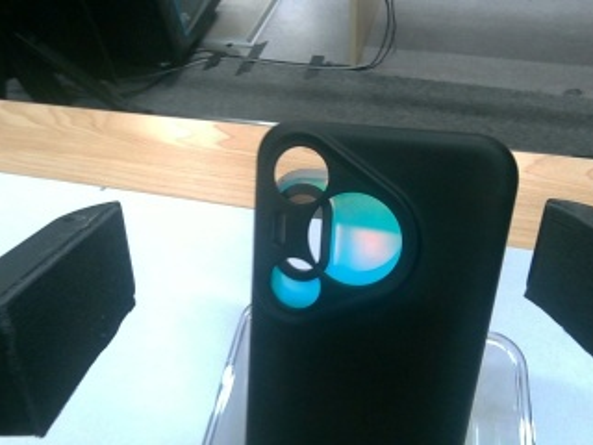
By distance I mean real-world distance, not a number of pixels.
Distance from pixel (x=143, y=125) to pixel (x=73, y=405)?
0.244 meters
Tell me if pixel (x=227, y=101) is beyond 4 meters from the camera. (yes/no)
no
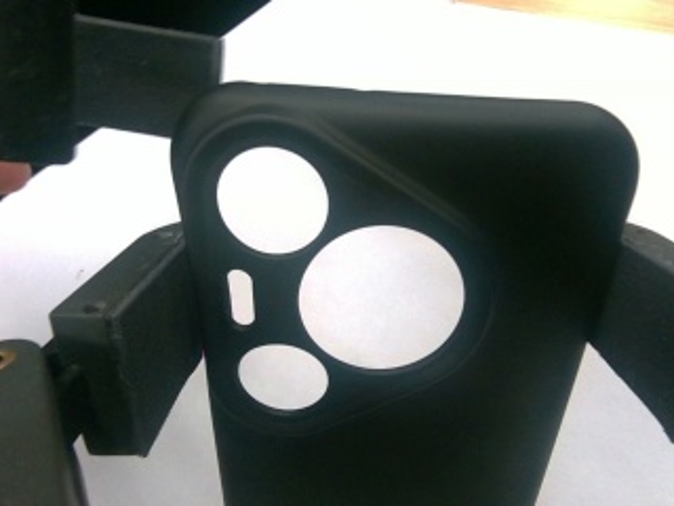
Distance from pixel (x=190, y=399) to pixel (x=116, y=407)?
0.181 meters
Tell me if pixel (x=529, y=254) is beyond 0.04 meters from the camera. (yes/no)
yes
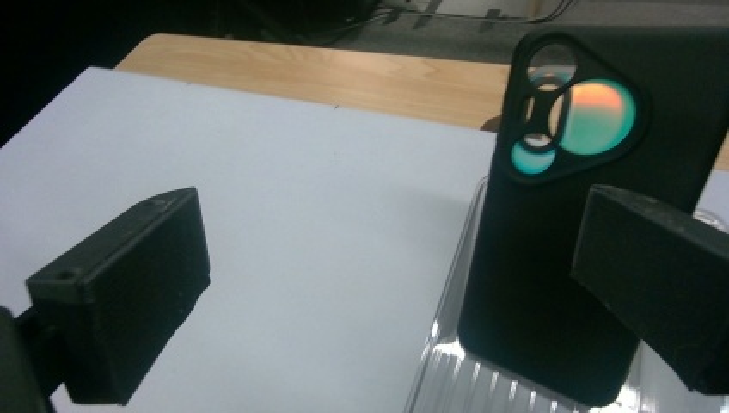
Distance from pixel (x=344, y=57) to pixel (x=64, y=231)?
0.331 meters
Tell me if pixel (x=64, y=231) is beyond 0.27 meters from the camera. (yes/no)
yes
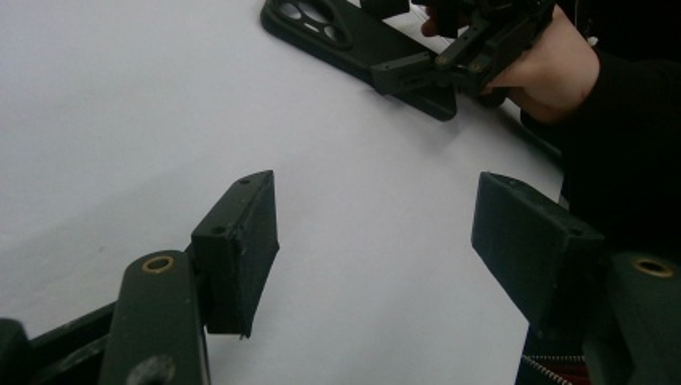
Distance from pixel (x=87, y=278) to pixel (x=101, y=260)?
0.007 meters
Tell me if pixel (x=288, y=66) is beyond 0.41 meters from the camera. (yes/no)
no
